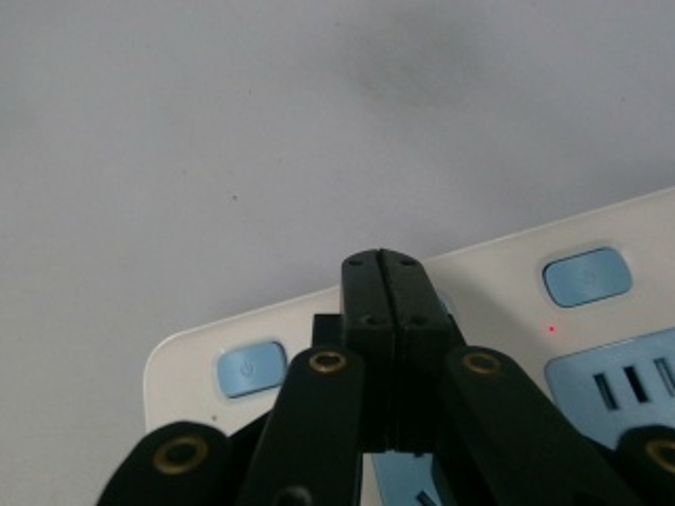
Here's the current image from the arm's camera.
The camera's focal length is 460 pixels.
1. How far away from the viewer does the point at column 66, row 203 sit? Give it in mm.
186 mm
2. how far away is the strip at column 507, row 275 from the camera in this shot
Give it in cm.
11.1 cm
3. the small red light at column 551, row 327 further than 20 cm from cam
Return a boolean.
False
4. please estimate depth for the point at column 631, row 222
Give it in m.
0.109 m
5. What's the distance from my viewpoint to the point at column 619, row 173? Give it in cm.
14.0 cm
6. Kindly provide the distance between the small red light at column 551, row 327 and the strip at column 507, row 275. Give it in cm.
1.5 cm
